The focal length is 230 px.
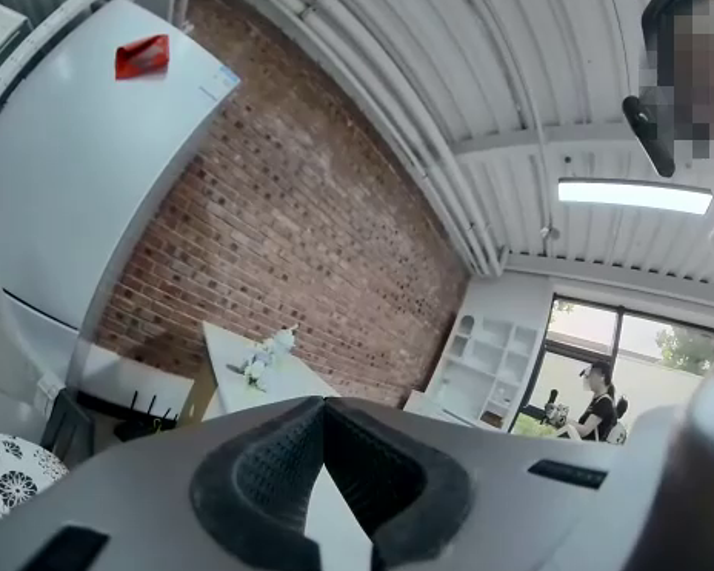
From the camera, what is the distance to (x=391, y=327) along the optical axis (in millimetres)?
2217

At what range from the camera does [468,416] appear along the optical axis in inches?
93.05

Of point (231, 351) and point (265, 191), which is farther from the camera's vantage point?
point (265, 191)

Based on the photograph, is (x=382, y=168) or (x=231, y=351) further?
(x=382, y=168)

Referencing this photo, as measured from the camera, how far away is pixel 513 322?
2.599 m

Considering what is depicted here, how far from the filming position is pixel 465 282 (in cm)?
324.9

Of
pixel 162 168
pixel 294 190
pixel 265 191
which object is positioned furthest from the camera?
pixel 294 190

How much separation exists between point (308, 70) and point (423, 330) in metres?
2.654

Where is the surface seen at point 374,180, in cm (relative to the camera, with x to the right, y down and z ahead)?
(15.5, -83.1, 177.2)

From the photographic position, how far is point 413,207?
2.159m

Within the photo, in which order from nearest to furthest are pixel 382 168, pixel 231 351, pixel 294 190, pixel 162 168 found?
pixel 162 168 < pixel 231 351 < pixel 294 190 < pixel 382 168

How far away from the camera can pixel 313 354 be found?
64.53 inches

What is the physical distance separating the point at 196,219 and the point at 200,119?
2.173 ft

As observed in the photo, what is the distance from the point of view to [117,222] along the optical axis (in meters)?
0.377

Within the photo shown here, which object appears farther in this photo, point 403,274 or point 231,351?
point 403,274

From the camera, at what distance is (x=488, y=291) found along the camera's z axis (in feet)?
10.159

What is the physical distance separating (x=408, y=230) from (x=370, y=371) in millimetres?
1369

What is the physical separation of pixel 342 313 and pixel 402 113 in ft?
5.080

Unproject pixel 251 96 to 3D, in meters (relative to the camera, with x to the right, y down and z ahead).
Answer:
(-0.567, -1.103, 1.025)

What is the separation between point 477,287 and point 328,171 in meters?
2.713

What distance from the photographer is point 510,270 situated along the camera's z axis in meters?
3.029

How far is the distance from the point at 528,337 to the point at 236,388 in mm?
3001

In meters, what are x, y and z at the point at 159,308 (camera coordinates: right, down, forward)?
(-0.988, 0.121, 0.917)
